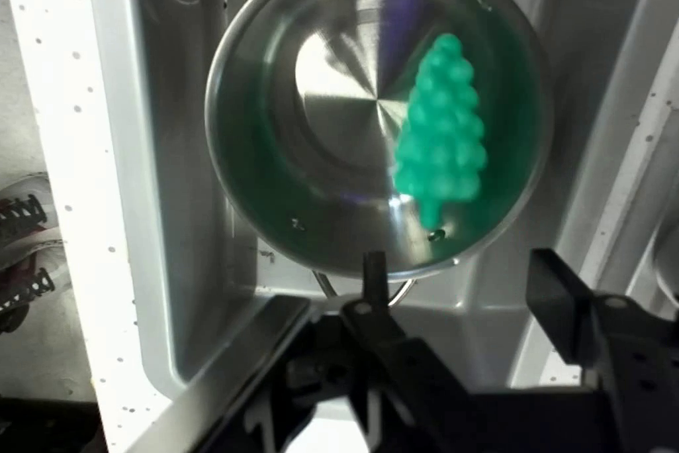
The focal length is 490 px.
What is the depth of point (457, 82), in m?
0.18
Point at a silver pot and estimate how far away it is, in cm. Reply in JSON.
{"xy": [320, 51], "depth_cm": 20.9}
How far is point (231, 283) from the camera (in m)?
0.28
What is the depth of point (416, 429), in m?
0.08
